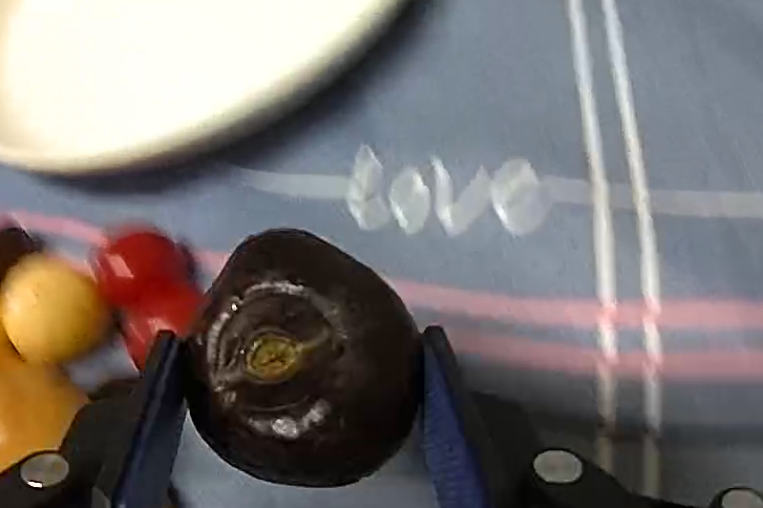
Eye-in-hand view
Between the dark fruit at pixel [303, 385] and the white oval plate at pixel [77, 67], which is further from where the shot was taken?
the white oval plate
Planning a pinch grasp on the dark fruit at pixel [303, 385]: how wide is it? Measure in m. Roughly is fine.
0.04 metres
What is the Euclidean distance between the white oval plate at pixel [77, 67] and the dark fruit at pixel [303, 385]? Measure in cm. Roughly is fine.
25 centimetres
